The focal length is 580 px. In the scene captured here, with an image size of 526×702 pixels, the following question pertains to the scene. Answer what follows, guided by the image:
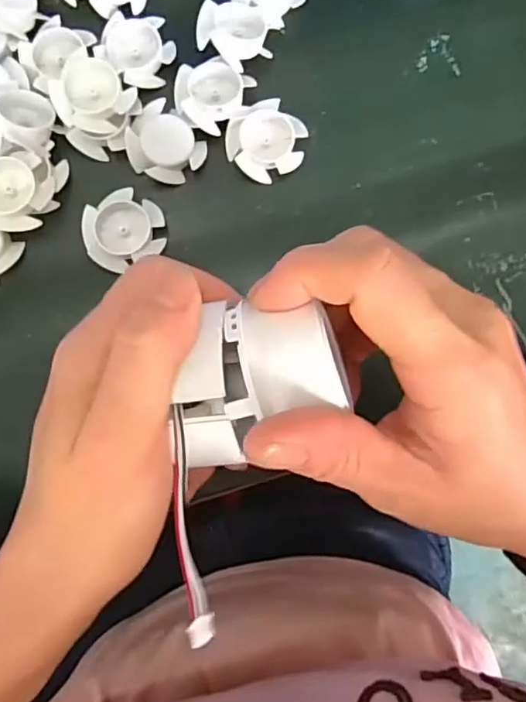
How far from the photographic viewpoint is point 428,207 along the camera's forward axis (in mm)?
308

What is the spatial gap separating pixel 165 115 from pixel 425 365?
7.92 inches

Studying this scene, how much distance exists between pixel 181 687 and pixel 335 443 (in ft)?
0.898

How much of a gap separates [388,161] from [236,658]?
0.308 meters

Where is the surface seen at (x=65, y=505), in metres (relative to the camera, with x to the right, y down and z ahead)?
(-0.057, 0.044, 0.171)

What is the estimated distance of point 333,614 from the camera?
1.305ft

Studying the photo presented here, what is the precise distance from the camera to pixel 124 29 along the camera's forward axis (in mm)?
289

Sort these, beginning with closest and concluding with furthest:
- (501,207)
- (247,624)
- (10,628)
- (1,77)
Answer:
1. (10,628)
2. (1,77)
3. (501,207)
4. (247,624)

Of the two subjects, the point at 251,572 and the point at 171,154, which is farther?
the point at 251,572

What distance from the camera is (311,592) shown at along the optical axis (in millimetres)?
412

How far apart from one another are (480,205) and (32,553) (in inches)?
10.39

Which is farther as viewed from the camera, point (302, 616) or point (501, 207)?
point (302, 616)

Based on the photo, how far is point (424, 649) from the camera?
39.6 centimetres

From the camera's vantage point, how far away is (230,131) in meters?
0.294

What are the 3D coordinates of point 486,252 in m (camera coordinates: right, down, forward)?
(0.117, -0.053, 0.307)

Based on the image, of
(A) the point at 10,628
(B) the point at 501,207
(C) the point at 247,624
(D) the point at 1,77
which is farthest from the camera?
(C) the point at 247,624

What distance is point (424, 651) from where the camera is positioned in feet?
1.296

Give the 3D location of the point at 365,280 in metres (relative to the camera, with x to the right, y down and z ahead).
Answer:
(0.028, -0.020, 0.158)

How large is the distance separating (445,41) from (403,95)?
4.0cm

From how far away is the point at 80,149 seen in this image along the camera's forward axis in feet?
0.946

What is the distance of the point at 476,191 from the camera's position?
309 mm

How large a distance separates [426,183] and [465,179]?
0.069 feet
